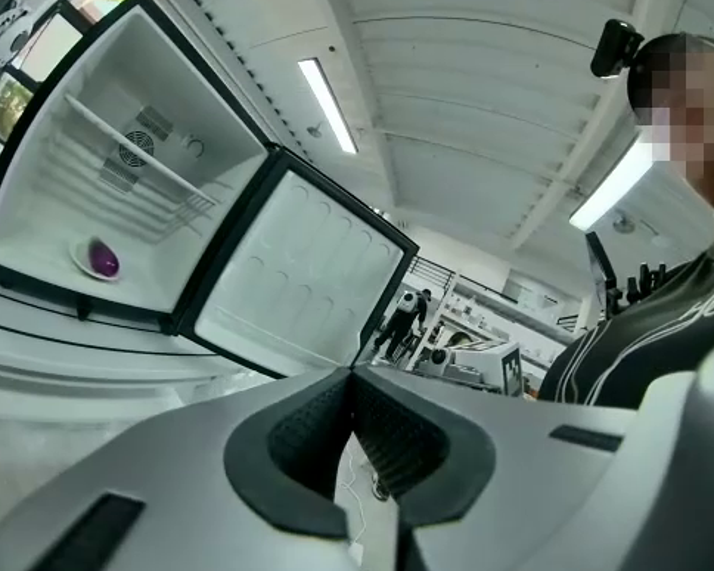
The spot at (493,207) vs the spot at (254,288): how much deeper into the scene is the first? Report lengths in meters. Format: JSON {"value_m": 2.12}
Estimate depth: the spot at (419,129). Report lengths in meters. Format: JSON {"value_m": 1.99}
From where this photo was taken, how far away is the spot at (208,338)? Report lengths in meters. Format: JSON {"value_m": 0.38}
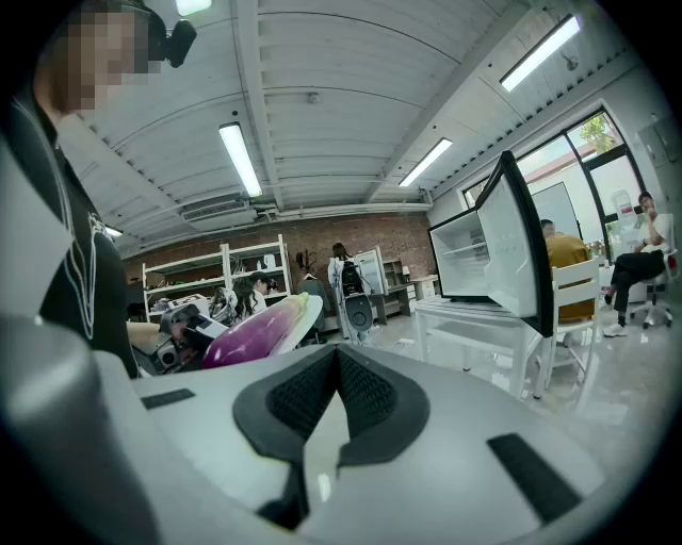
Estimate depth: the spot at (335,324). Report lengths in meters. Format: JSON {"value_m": 3.13}
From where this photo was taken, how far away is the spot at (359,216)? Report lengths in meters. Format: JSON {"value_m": 3.75}
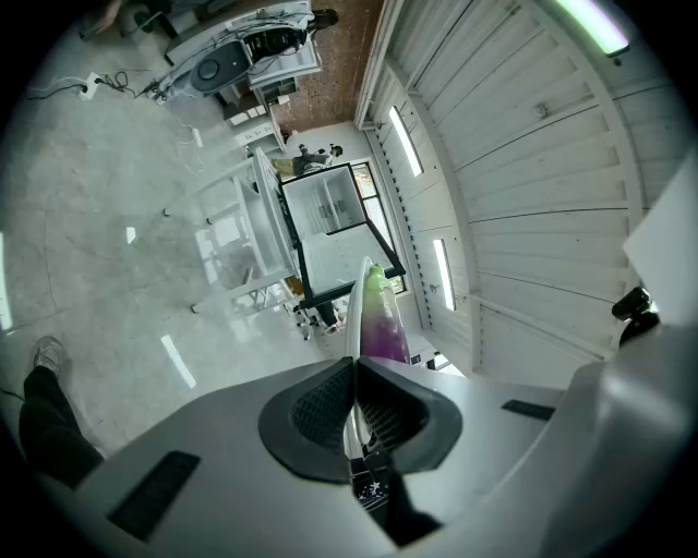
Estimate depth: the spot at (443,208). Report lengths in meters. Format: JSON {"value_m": 2.38}
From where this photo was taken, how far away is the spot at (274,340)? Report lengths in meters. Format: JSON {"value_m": 1.83}
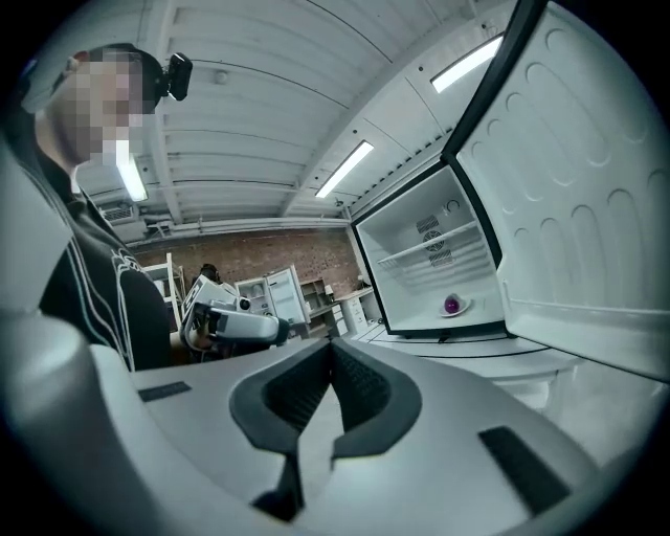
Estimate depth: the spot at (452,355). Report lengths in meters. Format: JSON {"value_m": 0.33}
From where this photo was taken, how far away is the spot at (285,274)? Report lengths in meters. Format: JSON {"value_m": 2.11}
